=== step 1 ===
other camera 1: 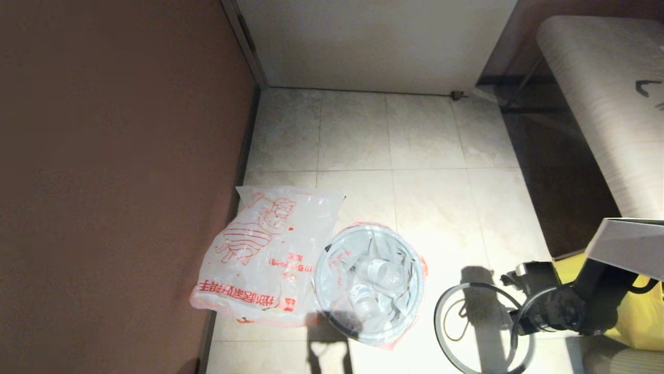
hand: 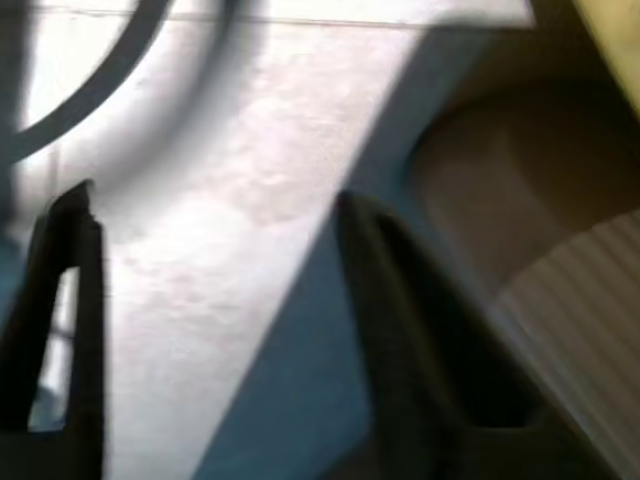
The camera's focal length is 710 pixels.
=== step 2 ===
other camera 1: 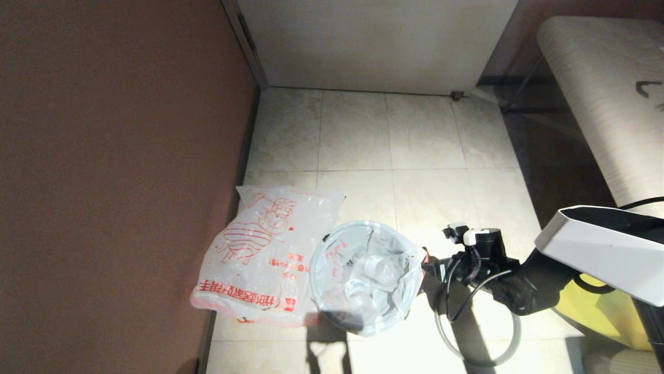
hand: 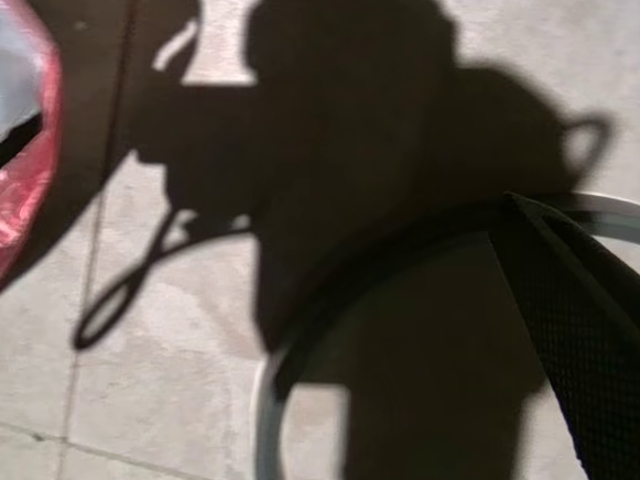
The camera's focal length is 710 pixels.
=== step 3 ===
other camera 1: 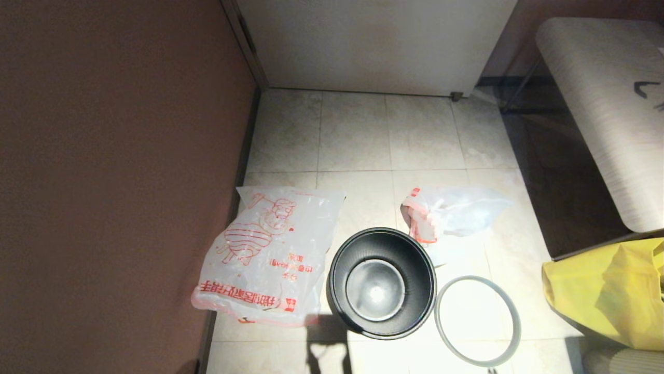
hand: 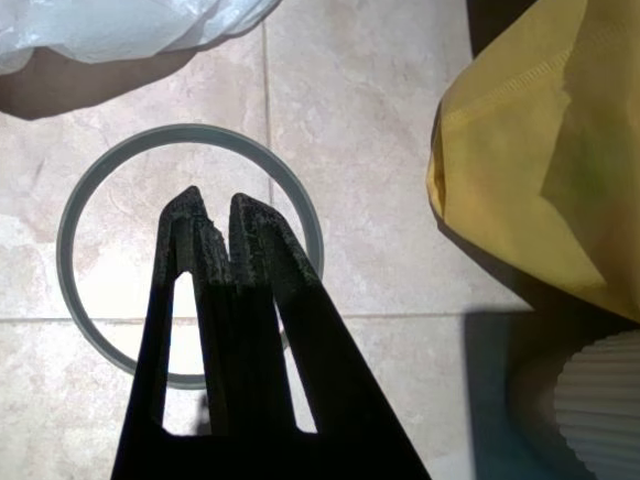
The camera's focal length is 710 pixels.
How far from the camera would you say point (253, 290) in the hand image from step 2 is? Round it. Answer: 34 centimetres, roughly.
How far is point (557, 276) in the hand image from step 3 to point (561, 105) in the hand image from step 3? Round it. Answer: About 15 centimetres apart.
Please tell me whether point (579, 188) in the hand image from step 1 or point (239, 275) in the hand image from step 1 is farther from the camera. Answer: Probably point (239, 275) in the hand image from step 1.
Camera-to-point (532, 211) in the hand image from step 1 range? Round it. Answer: Approximately 39 centimetres.
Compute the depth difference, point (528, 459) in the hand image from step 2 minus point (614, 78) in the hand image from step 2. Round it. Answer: It's 5 centimetres farther away.
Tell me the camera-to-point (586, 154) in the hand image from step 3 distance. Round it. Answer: It's about 59 centimetres away.
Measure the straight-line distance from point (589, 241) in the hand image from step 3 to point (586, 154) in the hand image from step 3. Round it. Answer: roughly 7 centimetres
